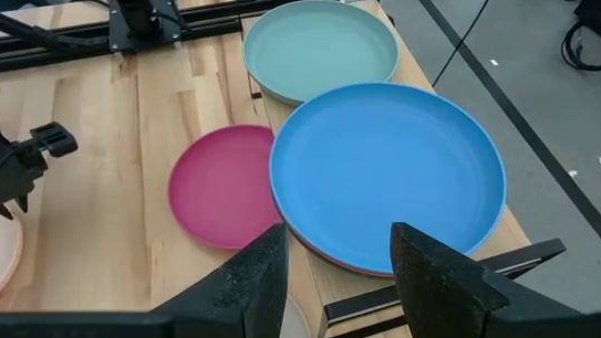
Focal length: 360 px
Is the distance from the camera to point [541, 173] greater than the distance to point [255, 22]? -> yes
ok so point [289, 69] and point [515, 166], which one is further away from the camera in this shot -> point [515, 166]
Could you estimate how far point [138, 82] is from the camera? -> roughly 64.1 centimeters
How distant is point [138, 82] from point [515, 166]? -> roughly 165.1 centimeters
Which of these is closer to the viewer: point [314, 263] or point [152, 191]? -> point [314, 263]
